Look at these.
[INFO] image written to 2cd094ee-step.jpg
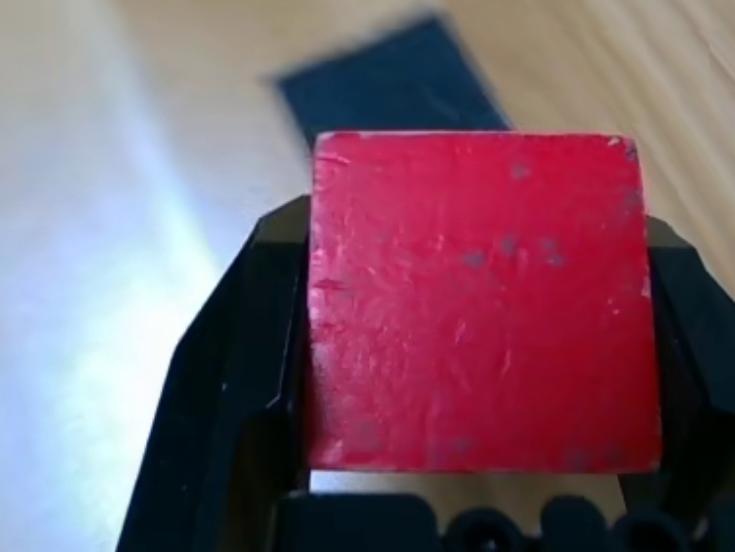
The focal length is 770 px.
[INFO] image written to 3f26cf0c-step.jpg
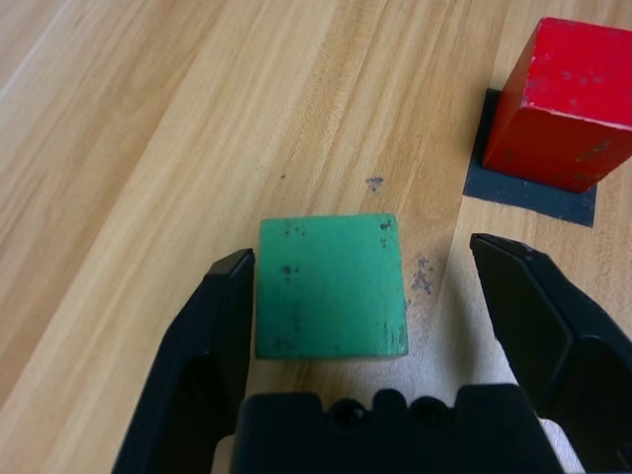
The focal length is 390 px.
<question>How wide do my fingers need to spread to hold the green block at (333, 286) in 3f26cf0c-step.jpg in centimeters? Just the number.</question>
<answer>4.3</answer>
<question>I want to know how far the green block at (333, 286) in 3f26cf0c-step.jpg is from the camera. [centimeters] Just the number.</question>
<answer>11.3</answer>
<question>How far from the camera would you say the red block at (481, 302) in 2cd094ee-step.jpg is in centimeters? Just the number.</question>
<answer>9.7</answer>
